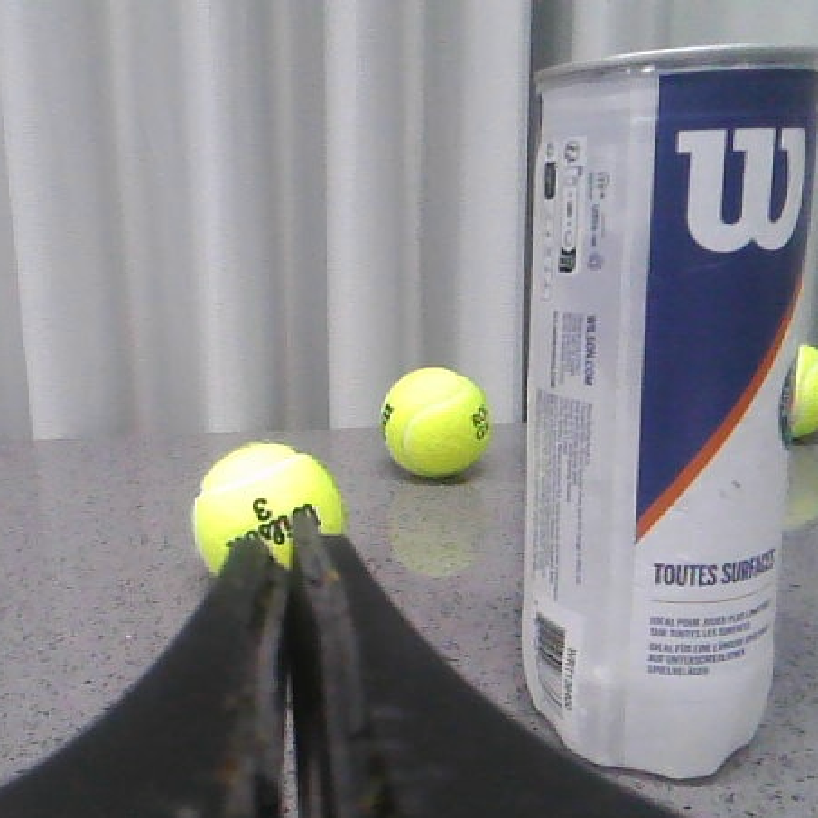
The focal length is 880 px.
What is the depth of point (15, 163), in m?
0.638
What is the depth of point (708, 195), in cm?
22.3
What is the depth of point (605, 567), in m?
0.256
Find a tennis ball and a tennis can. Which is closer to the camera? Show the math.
Tennis ball: pixel (268, 508), depth ≈ 37.4 cm
Tennis can: pixel (663, 399), depth ≈ 23.8 cm
Compare the depths: 23.8 < 37.4
Closer to the camera: tennis can
